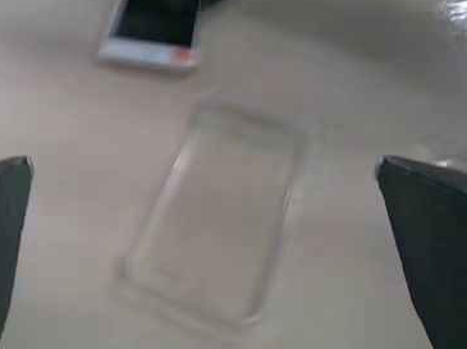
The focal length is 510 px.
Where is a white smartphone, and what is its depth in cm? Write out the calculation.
Location: (152, 26)
Edge pixels: (118, 4), (198, 14)
Span in pixels = √((198 − 118)² + (14 − 4)²) = 81 px
True span ≈ 5.2 cm
Distance from the camera = focal length × true span ÷ span in pixels = 510 × 5.2 ÷ 81 = 32.7 cm
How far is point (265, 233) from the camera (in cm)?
22.6
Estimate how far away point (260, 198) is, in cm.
23.8
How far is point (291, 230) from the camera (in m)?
0.226
